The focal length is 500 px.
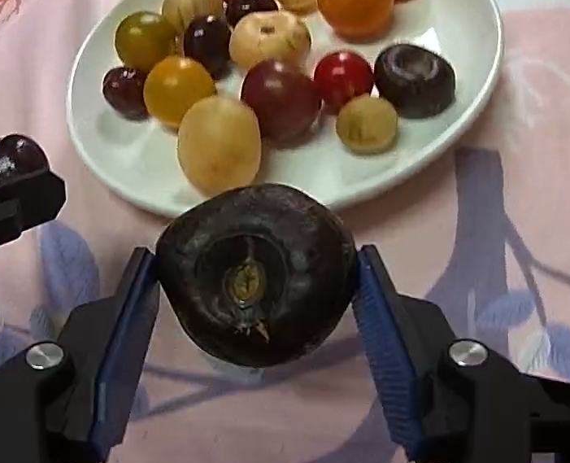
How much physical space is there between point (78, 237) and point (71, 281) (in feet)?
0.088

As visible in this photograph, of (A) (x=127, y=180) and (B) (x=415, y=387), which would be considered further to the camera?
(A) (x=127, y=180)

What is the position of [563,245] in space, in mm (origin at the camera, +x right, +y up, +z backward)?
(123, -11, -198)

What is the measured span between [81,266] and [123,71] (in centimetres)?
11.5

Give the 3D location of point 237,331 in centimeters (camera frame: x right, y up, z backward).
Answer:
(-1.1, -2.3, -11.3)

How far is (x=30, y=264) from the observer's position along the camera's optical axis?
25.0 centimetres

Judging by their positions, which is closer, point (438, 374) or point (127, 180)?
point (438, 374)

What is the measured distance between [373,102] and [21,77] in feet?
0.946

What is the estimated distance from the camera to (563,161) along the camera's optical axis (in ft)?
0.710

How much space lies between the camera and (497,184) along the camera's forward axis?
222mm

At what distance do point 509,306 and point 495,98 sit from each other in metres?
0.117

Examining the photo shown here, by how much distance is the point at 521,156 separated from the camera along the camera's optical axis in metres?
0.225

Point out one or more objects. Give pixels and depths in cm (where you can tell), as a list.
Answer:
- white plate [469, 90]
- pale yellow fruit [219, 145]: 21.6 cm
- bigger dark round fruit [258, 275]: 11.4 cm

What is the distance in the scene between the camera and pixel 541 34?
0.258 metres

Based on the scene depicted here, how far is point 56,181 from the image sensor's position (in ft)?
0.518

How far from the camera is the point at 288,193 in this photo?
0.122 meters

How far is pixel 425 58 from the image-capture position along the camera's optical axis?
9.18 inches

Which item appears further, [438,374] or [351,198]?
[351,198]
